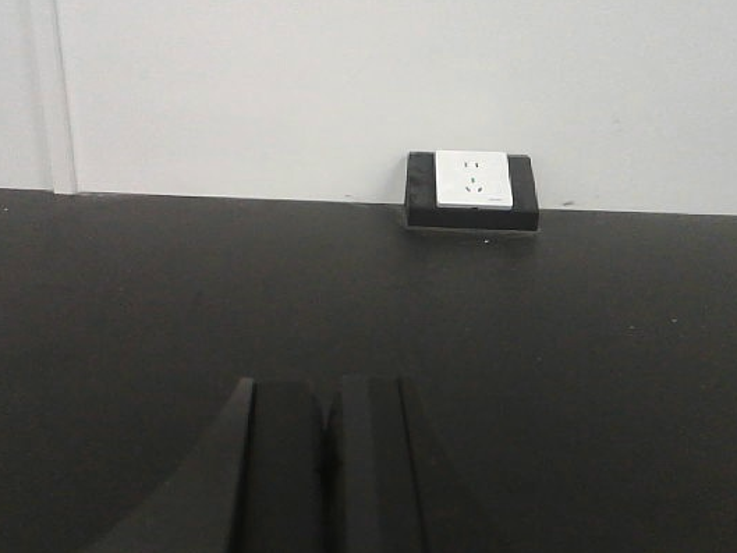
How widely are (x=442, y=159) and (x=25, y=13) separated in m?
0.510

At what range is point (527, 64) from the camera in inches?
31.28

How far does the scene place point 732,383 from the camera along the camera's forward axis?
501mm

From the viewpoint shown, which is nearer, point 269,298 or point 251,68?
point 269,298

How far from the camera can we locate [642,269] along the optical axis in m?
0.694

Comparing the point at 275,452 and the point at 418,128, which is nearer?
the point at 275,452

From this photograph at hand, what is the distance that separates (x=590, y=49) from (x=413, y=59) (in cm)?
19.9

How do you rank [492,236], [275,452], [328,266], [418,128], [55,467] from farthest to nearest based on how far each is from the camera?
[418,128] → [492,236] → [328,266] → [55,467] → [275,452]

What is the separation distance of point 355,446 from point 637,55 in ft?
2.647

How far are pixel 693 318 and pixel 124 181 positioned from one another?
0.648 meters

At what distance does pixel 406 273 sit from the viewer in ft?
2.145

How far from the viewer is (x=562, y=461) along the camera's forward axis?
1.346 feet

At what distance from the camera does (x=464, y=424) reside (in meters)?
0.437

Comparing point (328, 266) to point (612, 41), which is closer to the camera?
point (328, 266)

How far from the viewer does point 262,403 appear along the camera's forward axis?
10.9 centimetres

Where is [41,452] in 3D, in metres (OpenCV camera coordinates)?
(-0.187, 0.100, 0.387)

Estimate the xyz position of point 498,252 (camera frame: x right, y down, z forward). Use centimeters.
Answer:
(13.3, -2.5, 71.6)

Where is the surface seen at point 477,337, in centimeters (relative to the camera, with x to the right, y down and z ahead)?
(8.4, 4.8, 54.3)

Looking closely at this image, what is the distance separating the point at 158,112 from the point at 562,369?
56.4 centimetres

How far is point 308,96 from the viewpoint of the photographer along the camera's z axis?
80.6 cm

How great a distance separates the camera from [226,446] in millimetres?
97

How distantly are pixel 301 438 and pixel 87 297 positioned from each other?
52.5cm

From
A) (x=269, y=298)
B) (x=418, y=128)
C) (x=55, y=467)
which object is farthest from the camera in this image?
(x=418, y=128)
